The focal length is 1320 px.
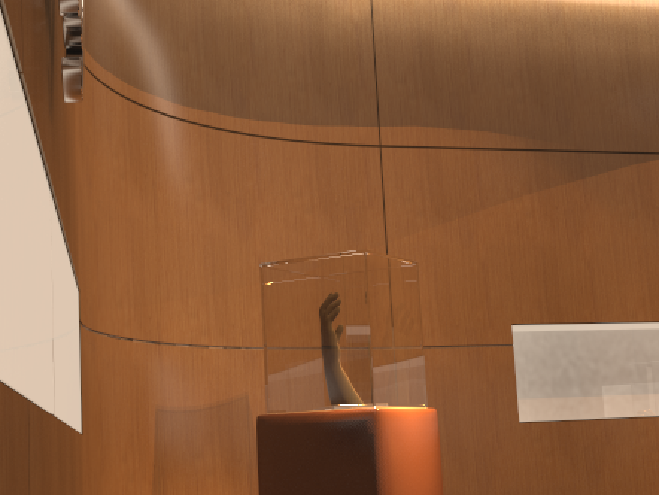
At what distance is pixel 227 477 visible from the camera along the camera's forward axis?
4789 mm

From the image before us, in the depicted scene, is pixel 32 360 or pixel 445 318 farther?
pixel 445 318

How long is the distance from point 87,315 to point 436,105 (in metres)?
2.16

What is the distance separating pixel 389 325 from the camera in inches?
170

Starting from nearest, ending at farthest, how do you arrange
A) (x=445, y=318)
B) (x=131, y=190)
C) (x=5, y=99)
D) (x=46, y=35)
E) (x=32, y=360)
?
1. (x=5, y=99)
2. (x=32, y=360)
3. (x=46, y=35)
4. (x=131, y=190)
5. (x=445, y=318)

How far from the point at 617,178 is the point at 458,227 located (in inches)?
31.9

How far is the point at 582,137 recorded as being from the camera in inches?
227

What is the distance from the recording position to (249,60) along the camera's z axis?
5185 mm

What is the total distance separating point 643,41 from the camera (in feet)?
19.5

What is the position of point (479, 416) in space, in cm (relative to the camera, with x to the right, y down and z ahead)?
(61, 69, 540)

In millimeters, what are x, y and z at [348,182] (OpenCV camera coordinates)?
(75, -263, 5360)

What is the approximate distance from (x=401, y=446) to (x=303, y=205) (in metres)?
1.35

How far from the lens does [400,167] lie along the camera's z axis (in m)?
5.46

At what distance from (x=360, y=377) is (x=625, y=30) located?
2537mm

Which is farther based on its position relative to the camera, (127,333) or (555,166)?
(555,166)

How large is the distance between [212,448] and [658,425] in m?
2.03

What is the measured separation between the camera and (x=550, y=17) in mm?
5818

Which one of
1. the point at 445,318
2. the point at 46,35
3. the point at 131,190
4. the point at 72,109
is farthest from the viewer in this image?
the point at 445,318

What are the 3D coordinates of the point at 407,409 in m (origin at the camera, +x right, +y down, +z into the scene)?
(0.25, 0.52, 4.30)

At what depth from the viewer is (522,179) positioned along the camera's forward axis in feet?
18.5

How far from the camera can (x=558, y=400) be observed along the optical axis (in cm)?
553

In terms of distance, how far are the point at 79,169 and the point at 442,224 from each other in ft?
6.51

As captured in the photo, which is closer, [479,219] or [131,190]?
[131,190]
